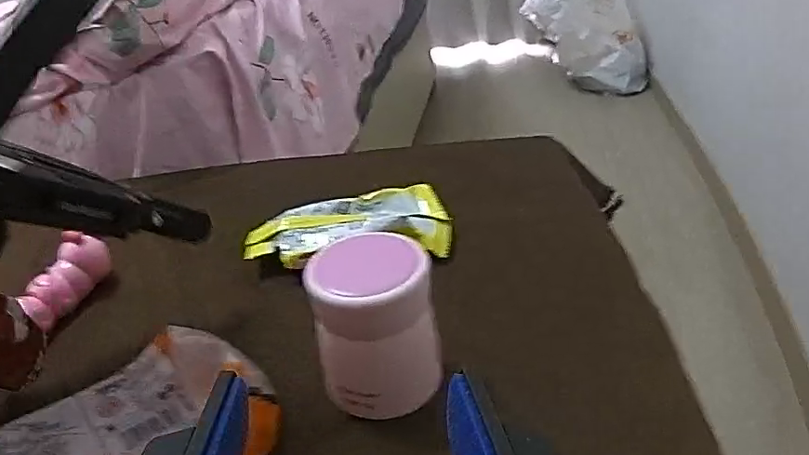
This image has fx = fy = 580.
Is the width of the pink jar over 0.02 metres?
[1] Yes
[2] No
[1]
Seen from the camera, does the yellow packet have to move closer or farther to get over to the pink jar?
[1] closer
[2] farther
[1]
Tell me whether the yellow packet needs to go down or up in the image to reach the pink jar.
[1] up
[2] down
[2]
